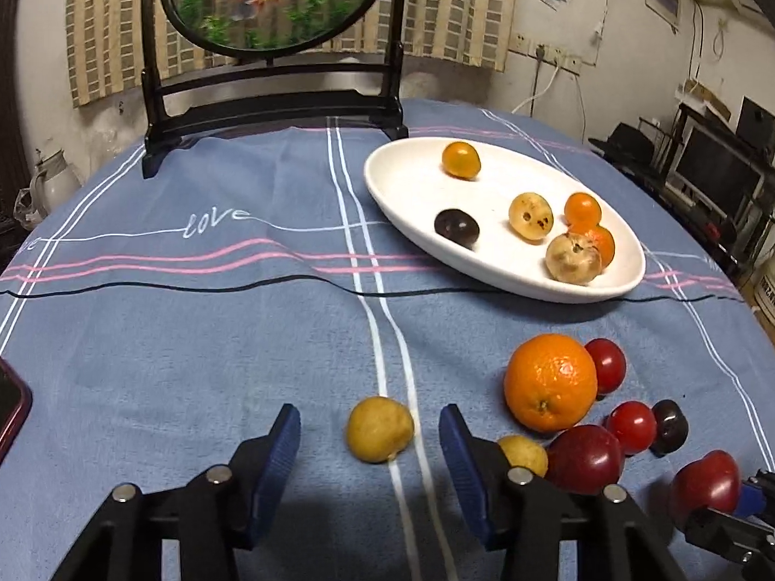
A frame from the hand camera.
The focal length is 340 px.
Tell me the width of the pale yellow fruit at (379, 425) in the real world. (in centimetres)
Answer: 2.7
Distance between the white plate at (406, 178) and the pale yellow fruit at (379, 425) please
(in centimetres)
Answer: 23.7
